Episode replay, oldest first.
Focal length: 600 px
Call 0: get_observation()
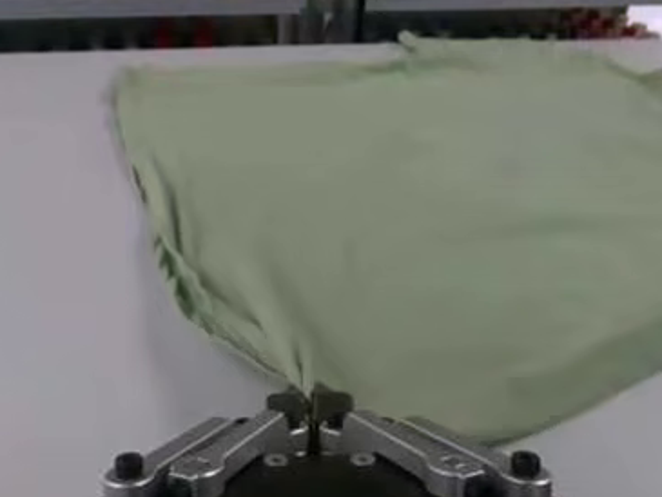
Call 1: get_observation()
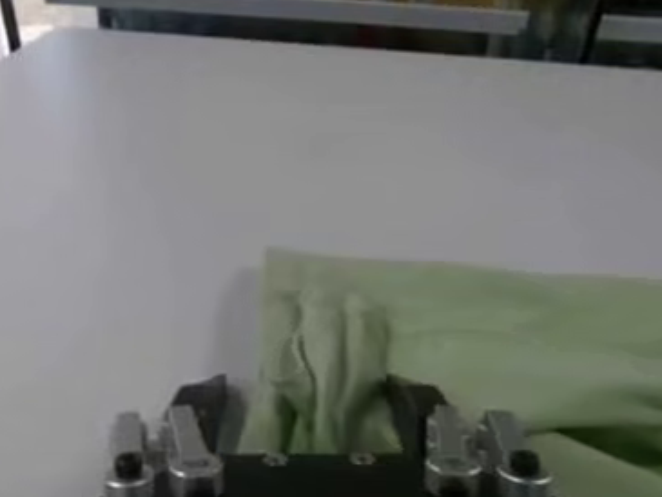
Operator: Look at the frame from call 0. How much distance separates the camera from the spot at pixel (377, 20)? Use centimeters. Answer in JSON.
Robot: {"result_cm": 140.5}
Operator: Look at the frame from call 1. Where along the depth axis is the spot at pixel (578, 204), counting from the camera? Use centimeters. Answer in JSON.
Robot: {"result_cm": 36.7}
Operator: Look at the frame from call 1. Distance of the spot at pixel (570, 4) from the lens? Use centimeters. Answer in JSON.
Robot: {"result_cm": 98.8}
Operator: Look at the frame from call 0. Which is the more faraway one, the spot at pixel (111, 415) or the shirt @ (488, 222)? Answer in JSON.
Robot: {"result": "shirt @ (488, 222)"}
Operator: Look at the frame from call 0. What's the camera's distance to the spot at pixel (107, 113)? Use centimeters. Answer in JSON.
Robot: {"result_cm": 50.1}
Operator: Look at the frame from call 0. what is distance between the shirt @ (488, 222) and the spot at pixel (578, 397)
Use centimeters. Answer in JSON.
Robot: {"result_cm": 14.1}
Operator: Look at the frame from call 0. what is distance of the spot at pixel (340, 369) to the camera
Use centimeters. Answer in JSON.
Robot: {"result_cm": 28.4}
